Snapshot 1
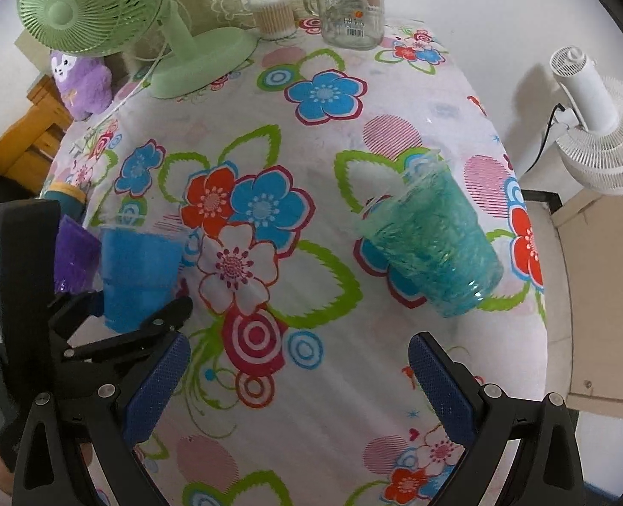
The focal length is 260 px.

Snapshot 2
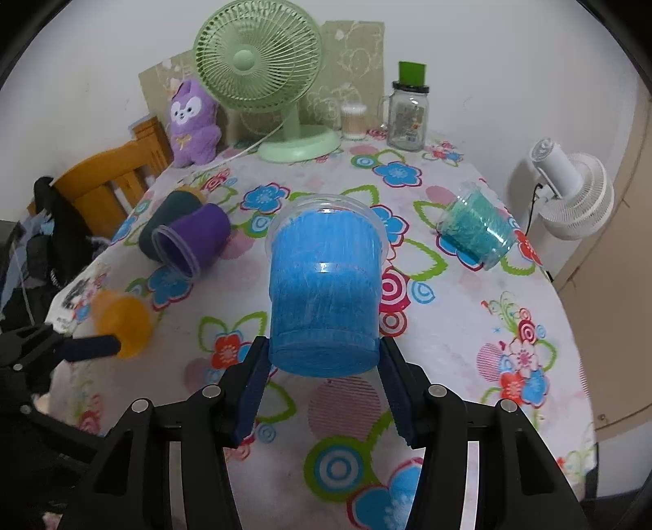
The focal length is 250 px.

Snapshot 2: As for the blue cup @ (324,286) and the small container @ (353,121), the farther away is the small container.
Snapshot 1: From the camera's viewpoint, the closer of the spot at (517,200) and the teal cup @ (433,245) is the teal cup @ (433,245).
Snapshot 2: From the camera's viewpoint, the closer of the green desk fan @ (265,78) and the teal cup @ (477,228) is the teal cup.
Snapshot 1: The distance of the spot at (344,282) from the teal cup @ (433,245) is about 7.4 centimetres.
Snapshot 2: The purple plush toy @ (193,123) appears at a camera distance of 41.6 centimetres.
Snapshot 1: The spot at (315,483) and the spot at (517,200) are 28.7 centimetres apart.
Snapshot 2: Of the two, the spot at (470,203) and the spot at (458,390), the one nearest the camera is the spot at (458,390).
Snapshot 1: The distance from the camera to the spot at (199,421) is 16.2 centimetres.
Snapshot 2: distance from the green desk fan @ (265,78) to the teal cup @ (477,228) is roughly 35.1 centimetres
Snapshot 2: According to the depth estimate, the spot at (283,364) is 11.5 centimetres from the camera.
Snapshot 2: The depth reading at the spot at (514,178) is 59.0 centimetres.
